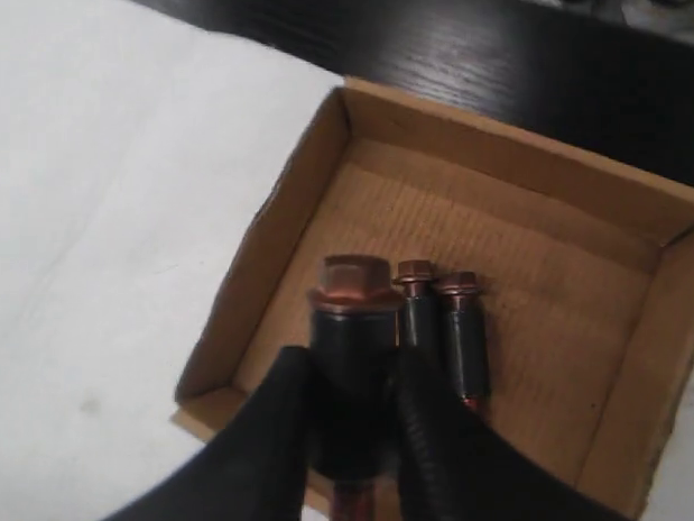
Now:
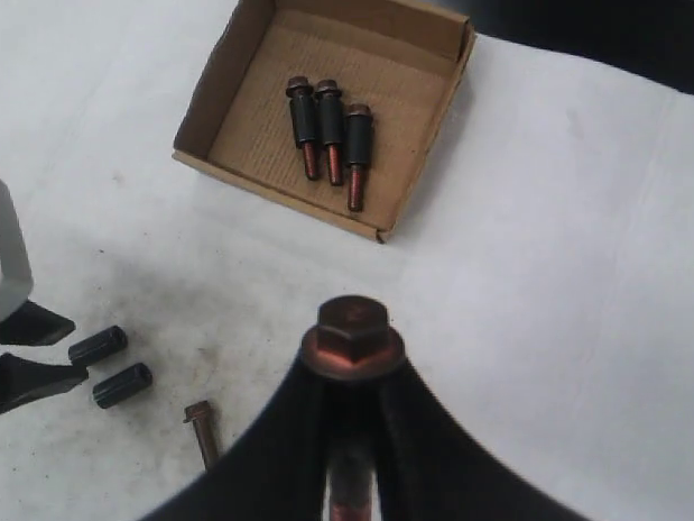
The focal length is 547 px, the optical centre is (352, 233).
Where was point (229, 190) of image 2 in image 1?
hidden
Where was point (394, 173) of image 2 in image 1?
[557, 443]
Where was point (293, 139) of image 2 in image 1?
hidden
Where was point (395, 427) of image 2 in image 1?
on the gripper
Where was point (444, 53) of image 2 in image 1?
[643, 232]
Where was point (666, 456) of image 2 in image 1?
out of view
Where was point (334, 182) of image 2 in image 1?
hidden
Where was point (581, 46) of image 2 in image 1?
out of view
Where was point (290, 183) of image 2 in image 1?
hidden
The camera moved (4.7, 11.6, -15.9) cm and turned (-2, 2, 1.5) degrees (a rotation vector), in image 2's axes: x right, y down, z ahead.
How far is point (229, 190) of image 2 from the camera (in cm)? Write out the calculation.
Same point in image 1: hidden, so can't triangulate
Estimated depth: about 40.2 cm
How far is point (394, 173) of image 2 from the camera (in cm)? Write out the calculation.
Same point in image 1: (557, 443)
Lens distortion: small
Without the rotation = (557, 443) rotated by (2, -2, -1.5) degrees = (538, 414)
Shift in y = 414 - 173 = 241 px
Pixels from centre = 414 - 233 = 181 px
Depth = (focal length * move down - pixels from centre * move ahead) / shift = (547 * 11.6 - 181 * (-15.9)) / 241 = (6345.2 - (-2877.9)) / 241 = 9223.1 / 241 = 38.3 cm
